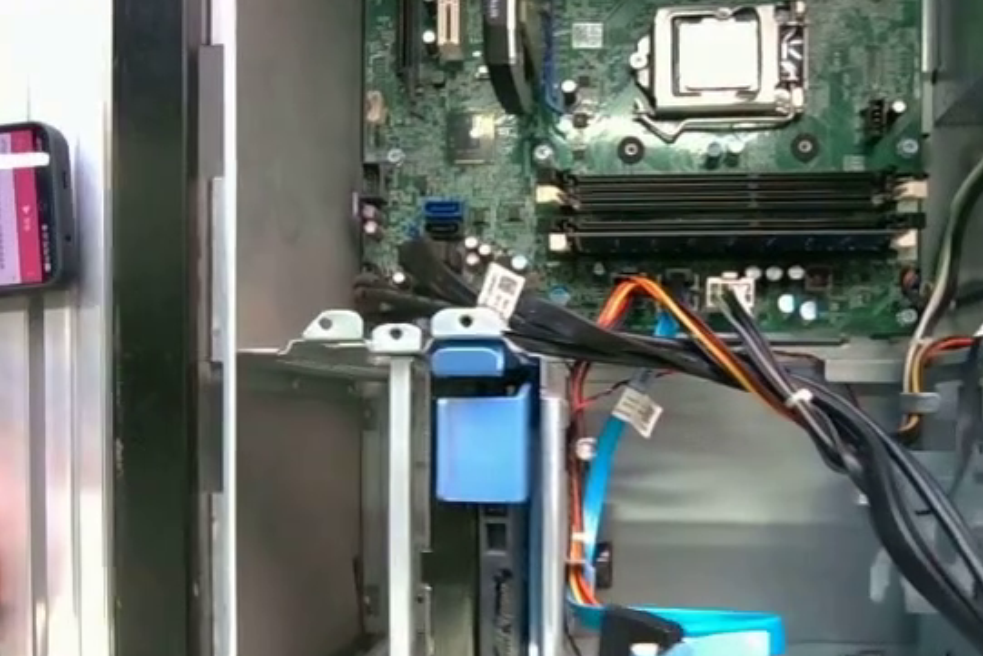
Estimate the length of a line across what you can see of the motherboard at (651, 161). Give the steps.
True size ≈ 24.3 cm
Opposite edges: (364, 161), (922, 161)
Apparent size = 922 - 364 = 558 px
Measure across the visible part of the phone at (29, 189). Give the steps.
True size ≈ 7.9 cm
Opposite edges: (29, 122), (29, 291)
Apparent size = 291 - 122 = 169 px
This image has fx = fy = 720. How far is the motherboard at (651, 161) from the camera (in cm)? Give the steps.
Depth = focal length × true size / apparent size = 720 × 24.3 / 558 = 31.4 cm
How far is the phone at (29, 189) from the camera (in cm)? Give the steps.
Depth = focal length × true size / apparent size = 720 × 7.9 / 169 = 33.7 cm
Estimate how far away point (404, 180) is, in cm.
32.0
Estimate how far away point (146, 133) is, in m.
0.165
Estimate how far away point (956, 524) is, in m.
0.220
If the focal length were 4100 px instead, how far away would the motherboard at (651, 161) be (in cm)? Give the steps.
Depth = focal length × true size / apparent size = 4100 × 24.3 / 558 = 178.5 cm
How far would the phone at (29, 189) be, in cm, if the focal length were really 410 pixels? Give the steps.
Depth = focal length × true size / apparent size = 410 × 7.9 / 169 = 19.2 cm
